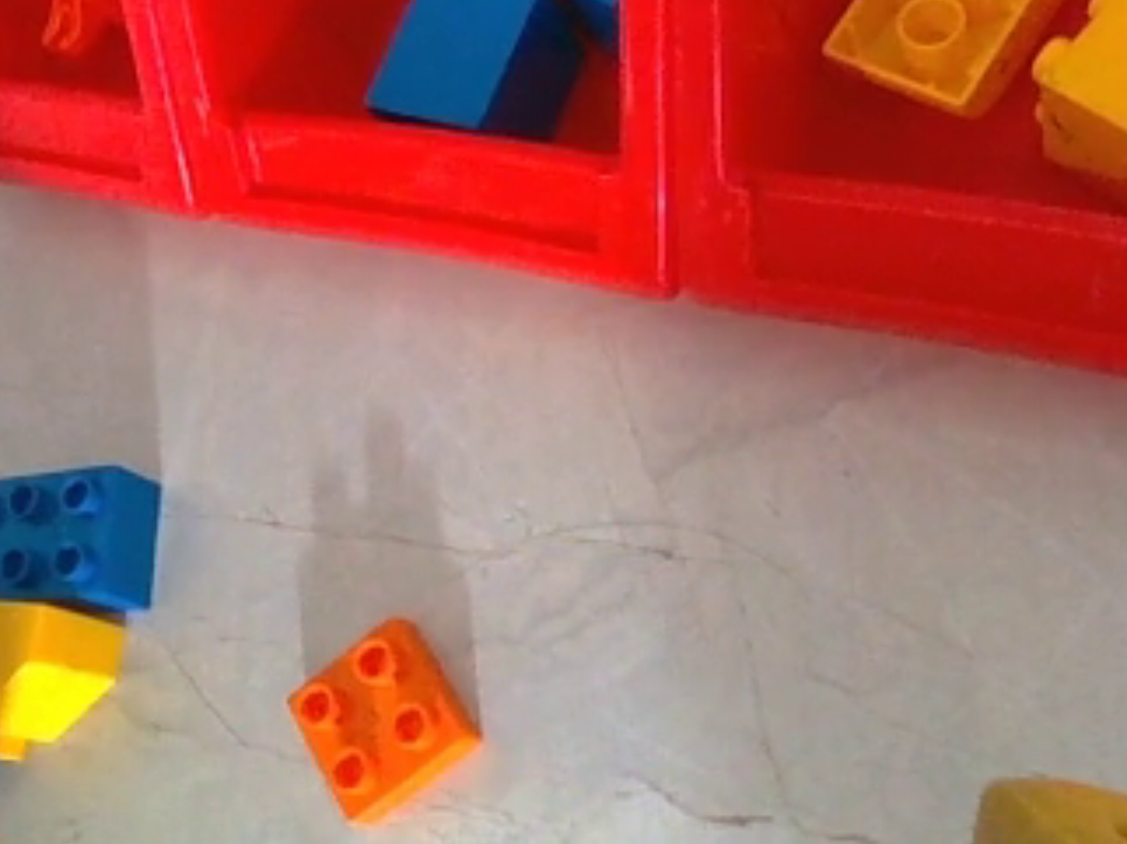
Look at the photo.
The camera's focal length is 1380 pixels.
1. If someone meant to list the yellow lego at [943, 26] and the small orange brick at [383, 723] from left to right but mistakenly went right to left, which would they name first, the small orange brick at [383, 723] or the yellow lego at [943, 26]?
a. the yellow lego b. the small orange brick
a.
2. Suppose the smaller blue brick at [71, 534] and a cup placed at the exact middle of the image trade positions. Which way does the smaller blue brick at [71, 534] travel, right or left?
a. left b. right
b.
3. With the photo rotated by one half turn, is the yellow lego at [943, 26] to the left or right of the smaller blue brick at [71, 534]?
a. right b. left
b.
